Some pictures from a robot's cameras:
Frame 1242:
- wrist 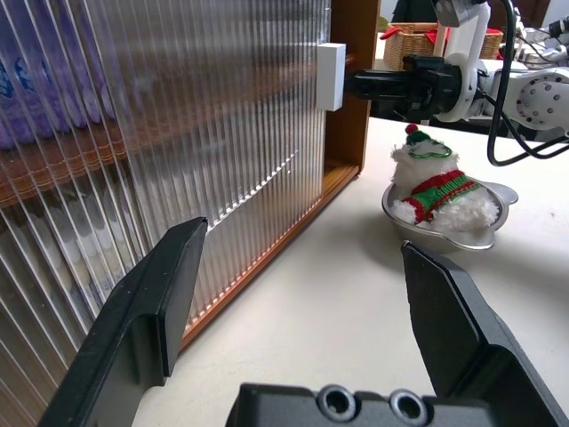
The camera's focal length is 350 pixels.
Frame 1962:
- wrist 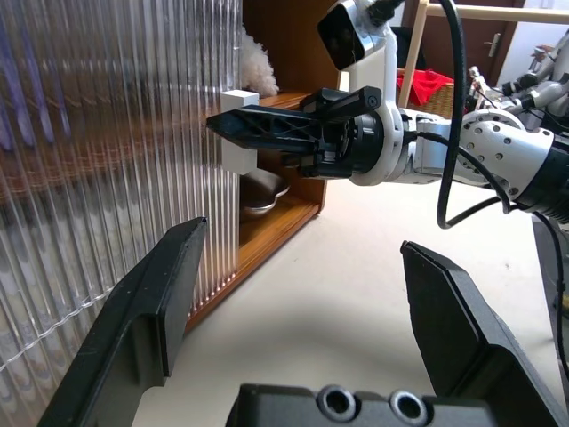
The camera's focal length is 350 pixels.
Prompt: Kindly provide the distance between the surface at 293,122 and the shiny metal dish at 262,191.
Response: Roughly 18 cm

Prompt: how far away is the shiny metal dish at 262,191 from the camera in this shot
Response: Roughly 40 cm

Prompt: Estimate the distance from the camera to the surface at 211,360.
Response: Roughly 27 cm

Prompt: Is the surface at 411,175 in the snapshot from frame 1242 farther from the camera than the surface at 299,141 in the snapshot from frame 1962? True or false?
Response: True

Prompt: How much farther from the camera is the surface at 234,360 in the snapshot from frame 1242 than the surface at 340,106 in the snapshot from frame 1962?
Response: 4 cm

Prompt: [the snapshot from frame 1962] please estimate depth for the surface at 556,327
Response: Roughly 33 cm

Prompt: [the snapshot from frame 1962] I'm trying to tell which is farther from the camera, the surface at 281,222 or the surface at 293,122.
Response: The surface at 281,222

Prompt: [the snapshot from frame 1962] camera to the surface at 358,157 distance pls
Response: Roughly 24 cm

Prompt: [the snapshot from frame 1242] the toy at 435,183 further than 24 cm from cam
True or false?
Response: True

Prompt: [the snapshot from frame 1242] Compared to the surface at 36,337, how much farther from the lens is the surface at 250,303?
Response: Roughly 14 cm

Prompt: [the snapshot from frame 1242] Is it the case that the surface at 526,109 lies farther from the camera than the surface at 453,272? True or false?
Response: True

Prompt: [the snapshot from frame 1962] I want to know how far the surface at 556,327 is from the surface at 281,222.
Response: Roughly 29 cm

